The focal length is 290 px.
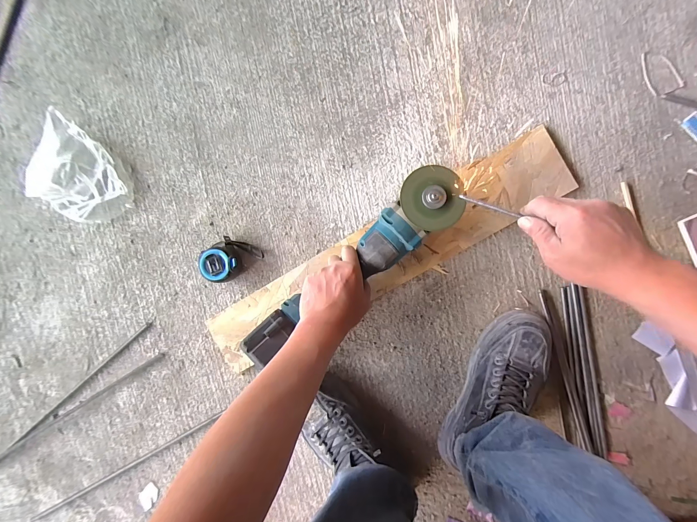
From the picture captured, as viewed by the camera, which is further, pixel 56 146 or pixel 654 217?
pixel 56 146

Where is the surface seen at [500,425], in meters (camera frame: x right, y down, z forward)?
(0.182, 0.196, 0.351)

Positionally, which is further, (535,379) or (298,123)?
(298,123)

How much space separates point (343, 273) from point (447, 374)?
26.3 centimetres

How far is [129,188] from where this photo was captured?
1.681 feet

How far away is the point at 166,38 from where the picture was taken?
1.638ft

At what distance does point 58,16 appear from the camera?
51.5cm

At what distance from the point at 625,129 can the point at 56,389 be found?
107.7 centimetres

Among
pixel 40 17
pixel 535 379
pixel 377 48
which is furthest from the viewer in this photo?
pixel 40 17

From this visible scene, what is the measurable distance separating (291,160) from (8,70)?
21.15 inches

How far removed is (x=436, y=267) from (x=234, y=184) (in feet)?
1.198

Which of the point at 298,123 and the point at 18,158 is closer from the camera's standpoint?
the point at 298,123

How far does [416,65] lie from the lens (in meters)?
0.461

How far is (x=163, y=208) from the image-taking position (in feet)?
1.674

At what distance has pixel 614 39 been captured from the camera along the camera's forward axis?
0.431 m

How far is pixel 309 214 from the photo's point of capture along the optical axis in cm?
49.0

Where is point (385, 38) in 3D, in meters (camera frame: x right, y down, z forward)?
(0.059, -0.350, 0.462)

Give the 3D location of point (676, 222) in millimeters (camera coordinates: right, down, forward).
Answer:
(490, -57, 438)

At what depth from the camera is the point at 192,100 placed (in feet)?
1.641

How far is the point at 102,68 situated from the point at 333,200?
46.5 cm

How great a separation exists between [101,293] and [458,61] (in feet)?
2.367

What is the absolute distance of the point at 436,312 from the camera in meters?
0.481

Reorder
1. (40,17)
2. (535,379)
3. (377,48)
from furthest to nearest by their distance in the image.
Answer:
(40,17) > (377,48) > (535,379)
